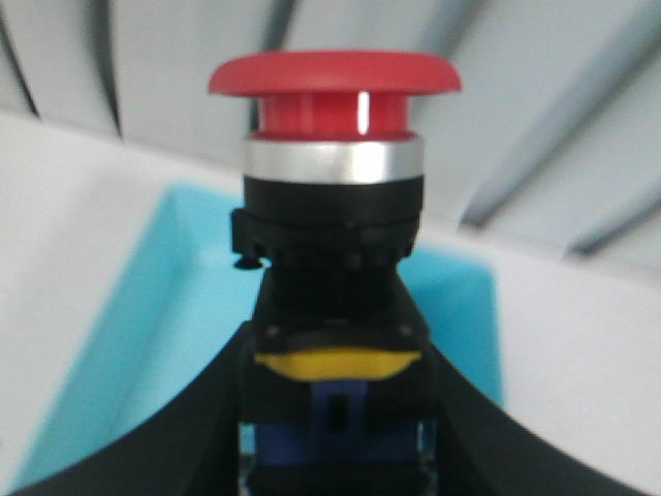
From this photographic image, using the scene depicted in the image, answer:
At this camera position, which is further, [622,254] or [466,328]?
[622,254]

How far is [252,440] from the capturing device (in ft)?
0.224

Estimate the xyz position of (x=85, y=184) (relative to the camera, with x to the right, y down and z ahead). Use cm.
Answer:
(-21.5, -4.6, 45.6)

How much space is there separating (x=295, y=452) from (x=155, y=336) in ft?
1.134

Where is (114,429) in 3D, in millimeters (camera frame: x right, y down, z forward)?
(-141, 128, 341)

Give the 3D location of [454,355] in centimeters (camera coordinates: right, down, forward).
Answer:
(9.5, 8.9, 37.9)

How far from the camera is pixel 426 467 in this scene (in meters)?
0.062

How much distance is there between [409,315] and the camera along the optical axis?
0.283 ft

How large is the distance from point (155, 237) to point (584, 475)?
0.307 m

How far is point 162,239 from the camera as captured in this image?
1.140 feet

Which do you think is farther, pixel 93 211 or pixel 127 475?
pixel 93 211

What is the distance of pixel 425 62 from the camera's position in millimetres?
74

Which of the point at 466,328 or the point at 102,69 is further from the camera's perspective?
the point at 102,69

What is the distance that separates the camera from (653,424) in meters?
0.453

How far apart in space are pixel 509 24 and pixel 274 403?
0.310 metres

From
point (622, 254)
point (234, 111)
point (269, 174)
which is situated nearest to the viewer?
point (269, 174)

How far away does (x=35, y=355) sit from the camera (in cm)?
36.4

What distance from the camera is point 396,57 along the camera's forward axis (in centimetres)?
7.2

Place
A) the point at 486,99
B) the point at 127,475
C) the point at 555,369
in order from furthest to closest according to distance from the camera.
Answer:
the point at 555,369
the point at 486,99
the point at 127,475

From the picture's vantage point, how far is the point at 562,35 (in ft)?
1.025

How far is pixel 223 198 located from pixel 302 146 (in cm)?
28.2

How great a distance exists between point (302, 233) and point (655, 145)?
14.96 inches

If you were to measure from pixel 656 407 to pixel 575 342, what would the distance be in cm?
8.7
